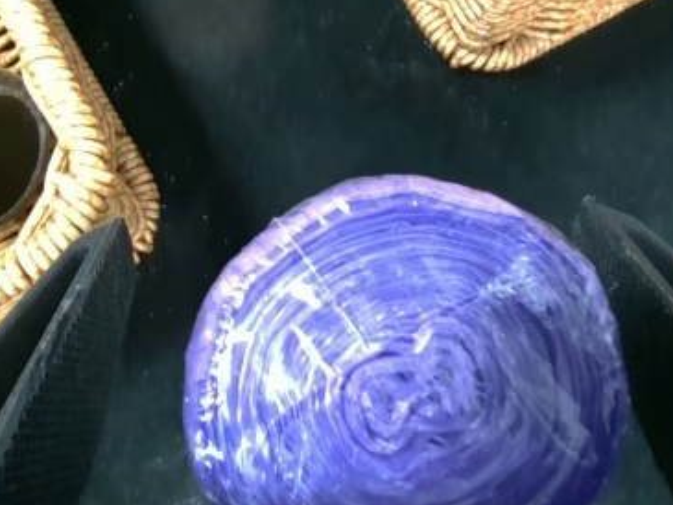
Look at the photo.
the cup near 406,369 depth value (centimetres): 8
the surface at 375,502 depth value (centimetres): 8
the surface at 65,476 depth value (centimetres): 8
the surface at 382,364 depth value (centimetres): 8
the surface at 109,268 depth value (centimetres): 10
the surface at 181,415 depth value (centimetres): 19
